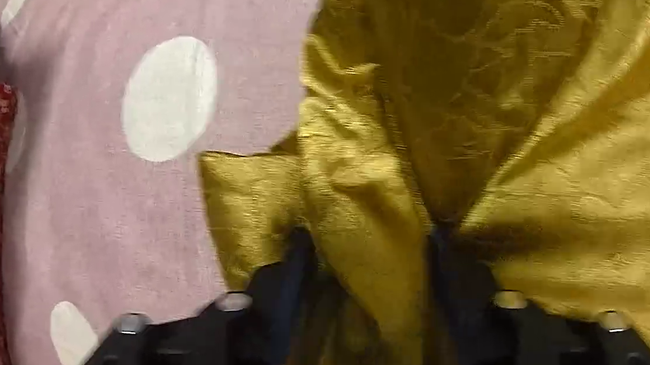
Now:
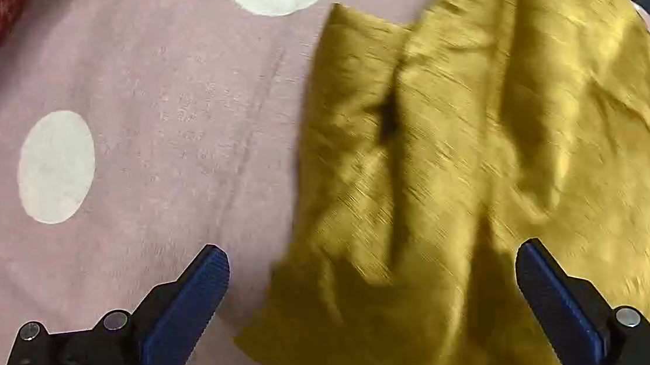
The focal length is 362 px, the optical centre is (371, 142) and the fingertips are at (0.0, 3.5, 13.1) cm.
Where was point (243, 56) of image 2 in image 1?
[161, 220]
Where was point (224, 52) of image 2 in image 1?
[145, 220]
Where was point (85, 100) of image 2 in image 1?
[73, 295]
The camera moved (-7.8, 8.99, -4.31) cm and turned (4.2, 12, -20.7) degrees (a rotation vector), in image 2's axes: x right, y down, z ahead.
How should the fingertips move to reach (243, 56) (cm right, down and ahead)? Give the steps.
Match in image 1: (161, 220)
Lens distortion: too large to triangulate
Estimated depth: about 18.3 cm
Right of the camera: about -6.9 cm
Down from the camera: about -4.7 cm
From the fingertips = (right, down, depth) - fingertips = (-6.9, -4.7, 18.3) - (0.0, 3.5, 13.1) = (-6.9, -8.2, 5.2) cm
If I closed now, would that point be between the fingertips? no
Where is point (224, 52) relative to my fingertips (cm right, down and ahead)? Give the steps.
Match in image 1: (145, 220)
Lens distortion: too large to triangulate
Estimated depth: about 18.1 cm
Right of the camera: about -8.0 cm
Down from the camera: about -4.9 cm
From the fingertips = (right, down, depth) - fingertips = (-8.0, -4.9, 18.1) - (0.0, 3.5, 13.1) = (-8.0, -8.4, 5.0) cm
If I closed now, would that point be between the fingertips? no
